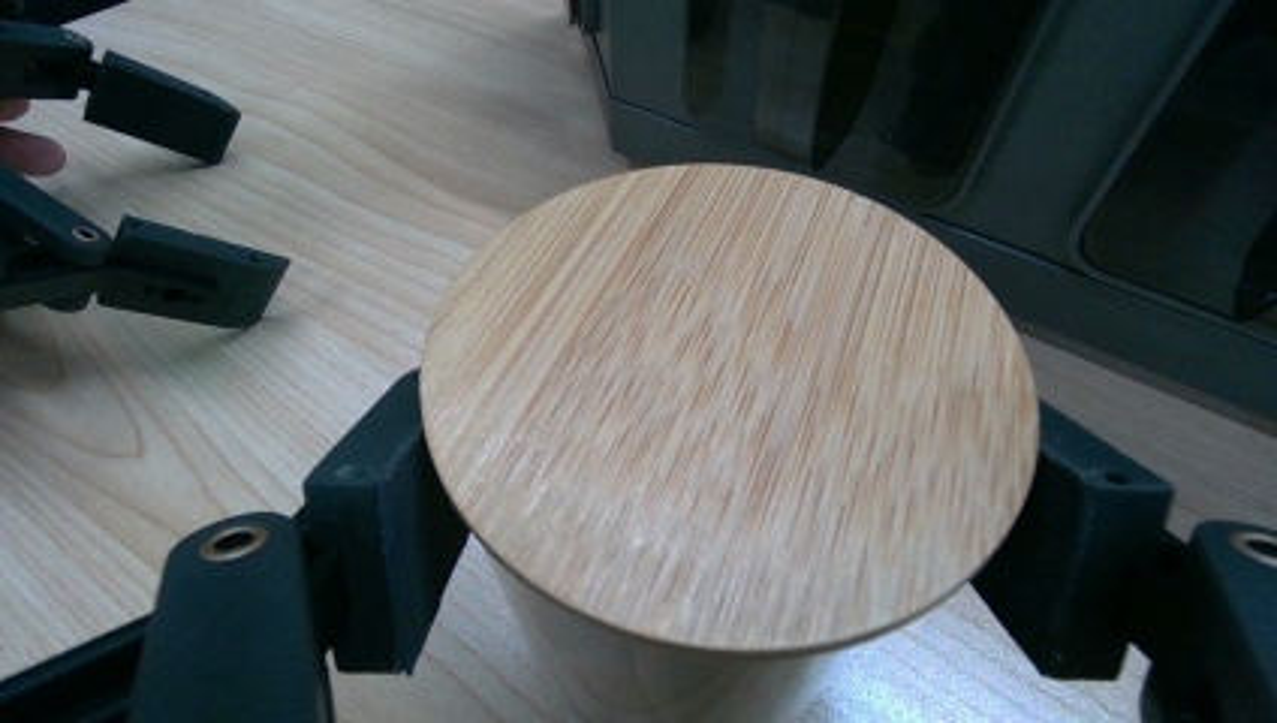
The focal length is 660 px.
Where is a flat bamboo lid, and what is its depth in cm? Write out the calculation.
Pixel: (730, 399)
Edges: (423, 356), (1035, 459)
Apparent span = √((1035 − 423)² + (459 − 356)²) = 621 px
Physical span ≈ 5.7 cm
Depth = focal length × physical span / apparent span = 660 × 5.7 / 621 = 6.1 cm
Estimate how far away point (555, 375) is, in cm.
6.3
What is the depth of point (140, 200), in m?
0.22
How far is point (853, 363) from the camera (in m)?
0.06
